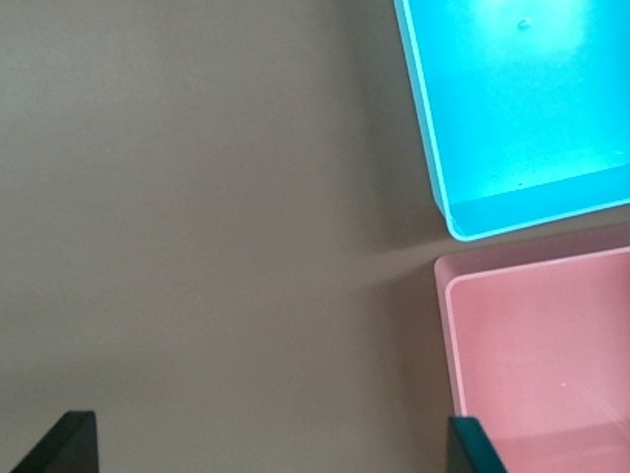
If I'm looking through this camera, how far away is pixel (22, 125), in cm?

55.3 centimeters

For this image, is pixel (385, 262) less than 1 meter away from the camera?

yes

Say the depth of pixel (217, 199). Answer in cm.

56.8 centimeters

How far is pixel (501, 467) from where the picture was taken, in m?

0.124 meters

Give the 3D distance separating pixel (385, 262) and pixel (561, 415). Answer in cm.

24.5 centimeters

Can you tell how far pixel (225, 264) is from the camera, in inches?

22.9 inches

